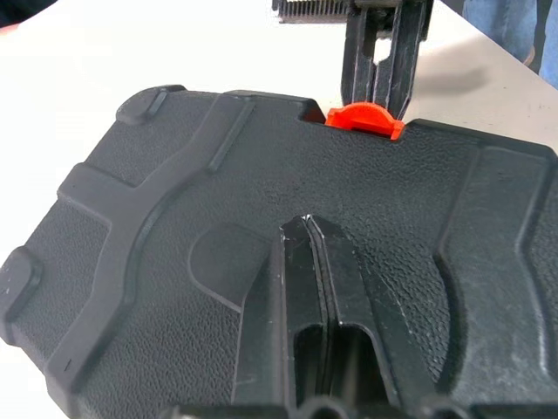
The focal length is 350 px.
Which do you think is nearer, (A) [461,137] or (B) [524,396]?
(B) [524,396]

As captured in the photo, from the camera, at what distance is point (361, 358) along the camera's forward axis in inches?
2.32

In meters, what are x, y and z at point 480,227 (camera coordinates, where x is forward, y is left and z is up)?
(0.096, -0.057, -0.005)

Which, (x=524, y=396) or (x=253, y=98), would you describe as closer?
(x=524, y=396)

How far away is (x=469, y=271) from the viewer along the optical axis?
0.092 m

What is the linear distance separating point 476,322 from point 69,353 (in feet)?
0.424

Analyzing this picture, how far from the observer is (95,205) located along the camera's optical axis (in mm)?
150

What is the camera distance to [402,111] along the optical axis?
0.455 feet

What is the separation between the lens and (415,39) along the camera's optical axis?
130mm

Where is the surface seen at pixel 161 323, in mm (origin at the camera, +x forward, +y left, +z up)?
(111, 38, -36)

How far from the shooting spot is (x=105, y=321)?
0.390 ft

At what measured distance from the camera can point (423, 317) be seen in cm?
9.0

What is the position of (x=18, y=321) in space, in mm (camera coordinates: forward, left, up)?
(149, 114, -49)

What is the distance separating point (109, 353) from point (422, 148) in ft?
0.405

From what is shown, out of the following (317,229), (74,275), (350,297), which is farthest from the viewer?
(74,275)

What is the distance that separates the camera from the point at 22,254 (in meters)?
0.157

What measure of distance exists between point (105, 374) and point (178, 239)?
0.049 m

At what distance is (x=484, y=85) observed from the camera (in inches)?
6.60

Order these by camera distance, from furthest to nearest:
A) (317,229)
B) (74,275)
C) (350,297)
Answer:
(74,275)
(317,229)
(350,297)

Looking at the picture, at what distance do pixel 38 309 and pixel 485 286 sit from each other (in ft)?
0.548

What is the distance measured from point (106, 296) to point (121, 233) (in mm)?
25

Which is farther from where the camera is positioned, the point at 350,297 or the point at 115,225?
the point at 115,225

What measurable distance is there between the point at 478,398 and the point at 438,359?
1.1cm
